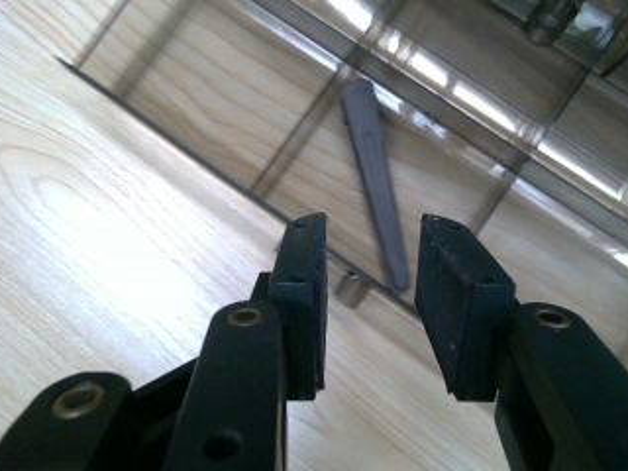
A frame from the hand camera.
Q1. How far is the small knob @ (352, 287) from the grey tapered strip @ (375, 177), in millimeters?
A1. 43 mm

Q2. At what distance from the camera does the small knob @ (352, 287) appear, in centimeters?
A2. 16.1 cm

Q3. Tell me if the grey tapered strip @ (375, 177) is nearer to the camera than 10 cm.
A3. No

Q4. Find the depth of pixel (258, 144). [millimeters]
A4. 171 mm

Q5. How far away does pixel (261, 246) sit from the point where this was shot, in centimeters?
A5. 16.6 cm

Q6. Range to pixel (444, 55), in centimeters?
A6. 16.6 cm

